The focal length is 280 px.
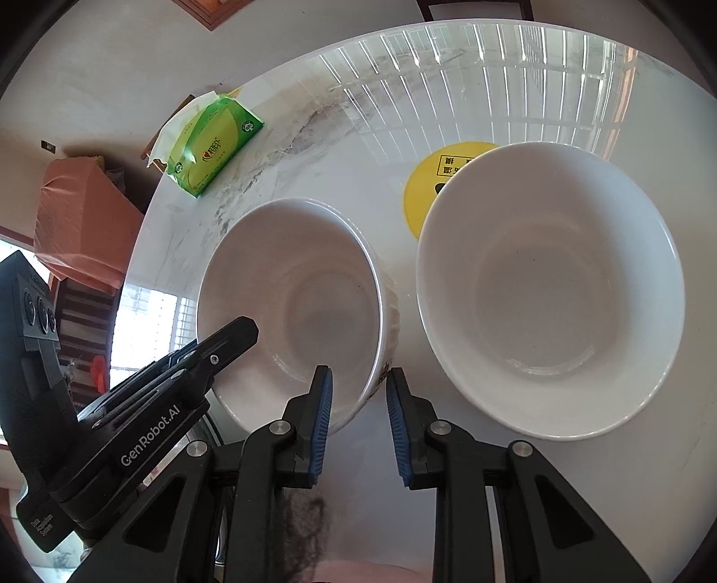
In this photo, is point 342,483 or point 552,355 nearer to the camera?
point 552,355

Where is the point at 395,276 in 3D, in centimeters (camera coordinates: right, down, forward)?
(2.3, -1.7, 16.6)

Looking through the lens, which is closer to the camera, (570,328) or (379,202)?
(570,328)

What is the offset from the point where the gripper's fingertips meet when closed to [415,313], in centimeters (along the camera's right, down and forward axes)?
(3.2, -3.1, 2.6)

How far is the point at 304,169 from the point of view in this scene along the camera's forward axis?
0.734 ft

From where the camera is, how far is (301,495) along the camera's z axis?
16.0 centimetres

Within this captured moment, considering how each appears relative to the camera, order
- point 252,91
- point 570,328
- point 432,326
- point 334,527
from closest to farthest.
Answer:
point 432,326, point 570,328, point 334,527, point 252,91

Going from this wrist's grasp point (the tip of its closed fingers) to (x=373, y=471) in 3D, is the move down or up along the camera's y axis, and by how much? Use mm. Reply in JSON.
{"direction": "down", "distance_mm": 64}

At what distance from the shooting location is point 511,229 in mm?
116

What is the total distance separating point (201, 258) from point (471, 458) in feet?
0.995

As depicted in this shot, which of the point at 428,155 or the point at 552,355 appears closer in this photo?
the point at 552,355

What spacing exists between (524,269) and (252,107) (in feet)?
1.382

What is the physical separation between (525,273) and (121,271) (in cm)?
227.5

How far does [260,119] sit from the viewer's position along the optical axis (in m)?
0.273

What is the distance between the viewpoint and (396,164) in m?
0.183

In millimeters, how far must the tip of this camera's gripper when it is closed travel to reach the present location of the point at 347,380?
20

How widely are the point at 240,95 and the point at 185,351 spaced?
480 millimetres

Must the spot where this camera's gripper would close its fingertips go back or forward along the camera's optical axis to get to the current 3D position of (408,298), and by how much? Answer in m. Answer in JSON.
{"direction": "forward", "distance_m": 0.030}

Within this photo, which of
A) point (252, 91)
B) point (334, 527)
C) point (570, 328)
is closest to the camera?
point (570, 328)

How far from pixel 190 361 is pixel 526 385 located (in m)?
0.161

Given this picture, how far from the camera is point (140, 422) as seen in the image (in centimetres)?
6.9

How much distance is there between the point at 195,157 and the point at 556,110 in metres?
0.379

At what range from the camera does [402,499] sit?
5.23 inches

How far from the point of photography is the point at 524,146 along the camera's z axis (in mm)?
84

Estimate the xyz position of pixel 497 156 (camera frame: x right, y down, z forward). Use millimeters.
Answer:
(57, -60, 90)

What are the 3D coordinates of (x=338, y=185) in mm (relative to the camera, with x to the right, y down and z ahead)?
(-15, -93, 202)

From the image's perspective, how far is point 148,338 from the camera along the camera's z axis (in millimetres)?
304
